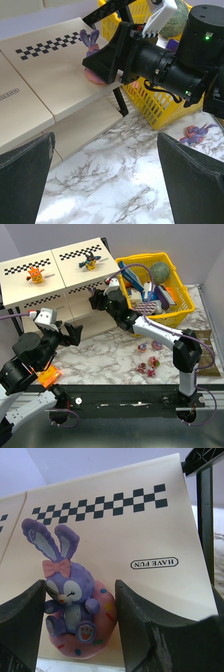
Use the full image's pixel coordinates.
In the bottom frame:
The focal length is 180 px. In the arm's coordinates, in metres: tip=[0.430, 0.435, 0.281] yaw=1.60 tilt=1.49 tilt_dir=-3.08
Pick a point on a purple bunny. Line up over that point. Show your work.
Purple bunny: pixel (71, 592)
Where the gripper would land: (80, 585)
Error right in the image ≈ 0.002 m
Error up in the image ≈ -0.018 m
Image right, in the arm's axes = (cos(yaw), sin(yaw)) = (cos(1.60), sin(1.60)) = (-0.029, 1.000)
Image up, in the arm's axes = (-sin(yaw), cos(yaw)) = (-1.000, -0.029)
Move = error right · image right + error up · image up = 0.002 · (-0.029, 1.000) + (-0.018) · (-1.000, -0.029) = (0.018, 0.003) m
New position = tip + move = (0.430, 0.435) + (0.018, 0.003) = (0.448, 0.438) m
Distance to move = √(0.018² + 0.003²) = 0.018 m
Lined up already (within 0.02 m)? 0.018 < 0.02, so yes
